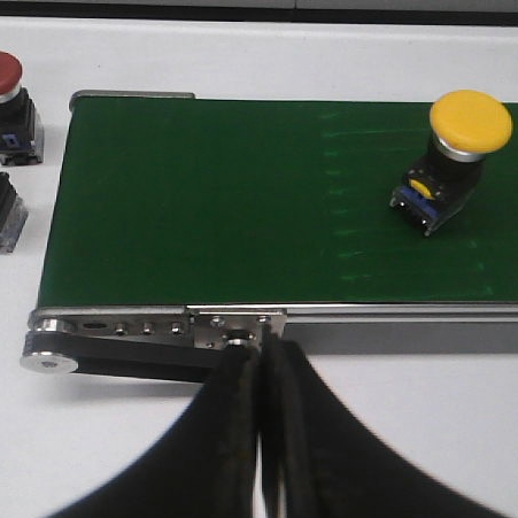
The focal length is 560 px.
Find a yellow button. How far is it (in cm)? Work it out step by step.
Position in the image: (471, 121)
Opposite edges: (431, 121), (511, 121)
Span in the image = 511 − 431 = 80 px
True span ≈ 3.7 cm
Depth = focal length × true span ÷ span in the image = 560 × 3.7 ÷ 80 = 25.9 cm
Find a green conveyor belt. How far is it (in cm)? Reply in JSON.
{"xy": [195, 201], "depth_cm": 32.7}
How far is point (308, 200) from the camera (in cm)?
33.2
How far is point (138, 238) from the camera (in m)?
0.312
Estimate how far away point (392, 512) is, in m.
0.061
